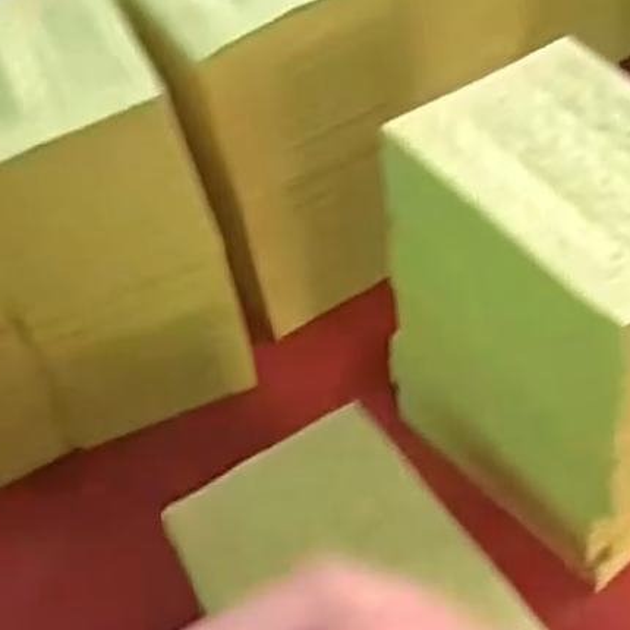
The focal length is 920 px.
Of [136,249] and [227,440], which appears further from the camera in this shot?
[227,440]

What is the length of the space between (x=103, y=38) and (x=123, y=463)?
252 millimetres

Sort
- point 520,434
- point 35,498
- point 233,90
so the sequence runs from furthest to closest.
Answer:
point 35,498
point 233,90
point 520,434

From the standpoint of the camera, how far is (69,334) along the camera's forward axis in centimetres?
52.9

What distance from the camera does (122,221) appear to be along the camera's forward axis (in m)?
0.501

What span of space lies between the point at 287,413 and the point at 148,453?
0.299ft

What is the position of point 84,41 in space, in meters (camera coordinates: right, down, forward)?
(-0.123, -0.146, 0.506)

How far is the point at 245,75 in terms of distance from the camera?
1.654ft

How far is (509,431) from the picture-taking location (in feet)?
1.537

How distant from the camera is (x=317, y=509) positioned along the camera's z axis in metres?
0.423

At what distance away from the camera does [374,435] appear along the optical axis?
17.73 inches

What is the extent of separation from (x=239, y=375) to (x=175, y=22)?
213 millimetres

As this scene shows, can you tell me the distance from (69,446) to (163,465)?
59 millimetres

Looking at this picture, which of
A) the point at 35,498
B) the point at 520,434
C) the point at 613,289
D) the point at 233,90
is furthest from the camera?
the point at 35,498

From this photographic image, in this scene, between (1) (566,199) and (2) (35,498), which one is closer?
(1) (566,199)

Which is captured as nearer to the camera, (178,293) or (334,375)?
(178,293)

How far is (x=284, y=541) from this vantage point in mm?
415

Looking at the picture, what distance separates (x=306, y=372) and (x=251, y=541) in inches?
7.72

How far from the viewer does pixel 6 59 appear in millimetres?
510

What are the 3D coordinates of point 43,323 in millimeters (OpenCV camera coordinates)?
(-150, 5, 517)

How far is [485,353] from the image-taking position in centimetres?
45.3

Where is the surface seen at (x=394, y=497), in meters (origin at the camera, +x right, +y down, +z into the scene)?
(0.038, 0.086, 0.429)

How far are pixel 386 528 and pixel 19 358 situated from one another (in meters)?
0.235
